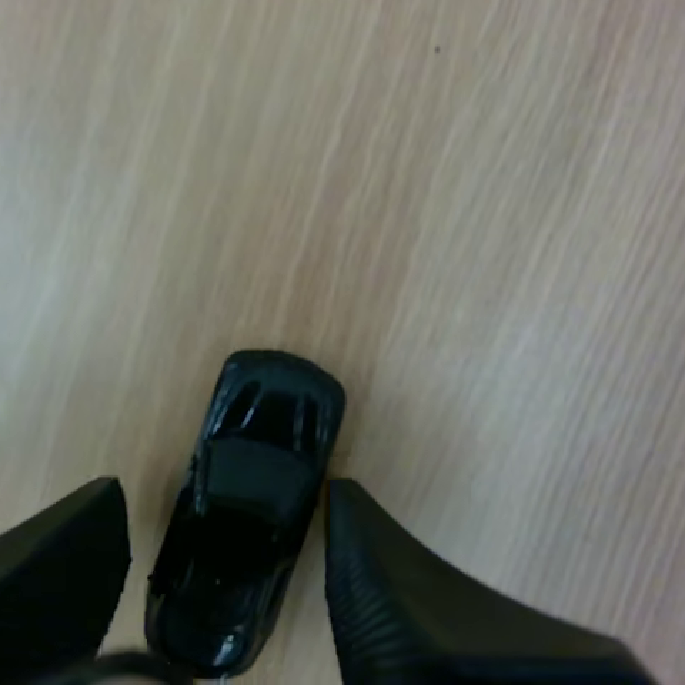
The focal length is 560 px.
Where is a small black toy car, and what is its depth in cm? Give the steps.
Position in the image: (266, 441)
Endpoints: (180, 494), (304, 536)
Apparent size = sqrt((304 - 180)^2 + (536 - 494)^2) = 131 px
Real size: about 2.8 cm
Depth = focal length * real size / apparent size = 560 * 2.8 / 131 = 12.0 cm
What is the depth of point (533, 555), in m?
0.130
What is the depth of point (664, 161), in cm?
12.2
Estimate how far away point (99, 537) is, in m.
0.111
